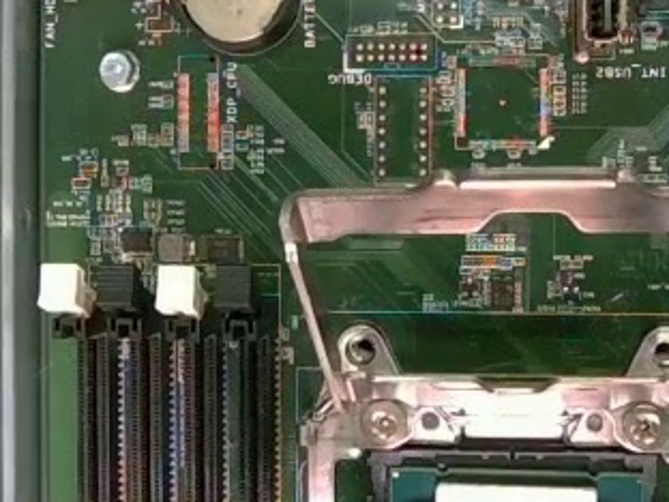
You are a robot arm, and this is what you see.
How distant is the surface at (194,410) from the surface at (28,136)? 6.1 centimetres
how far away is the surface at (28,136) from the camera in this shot 16.7 centimetres
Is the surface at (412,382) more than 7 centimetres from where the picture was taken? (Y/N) Y
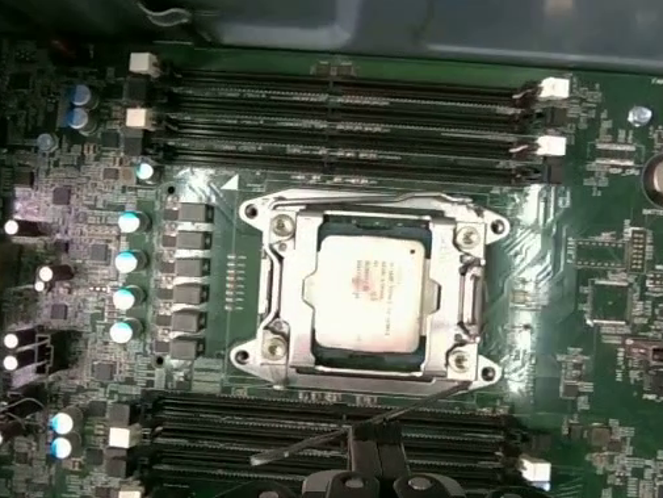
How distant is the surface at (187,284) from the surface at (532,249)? 13.1 centimetres
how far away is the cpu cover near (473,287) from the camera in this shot 19.4 centimetres
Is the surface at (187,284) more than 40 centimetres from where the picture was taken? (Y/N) N
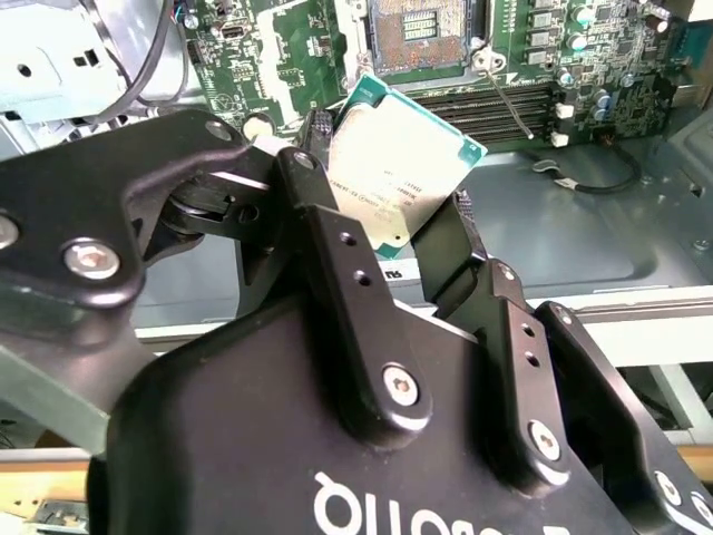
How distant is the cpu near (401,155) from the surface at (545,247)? 14.2 centimetres
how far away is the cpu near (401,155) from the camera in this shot 14.2 centimetres
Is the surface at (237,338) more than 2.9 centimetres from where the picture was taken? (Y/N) Y
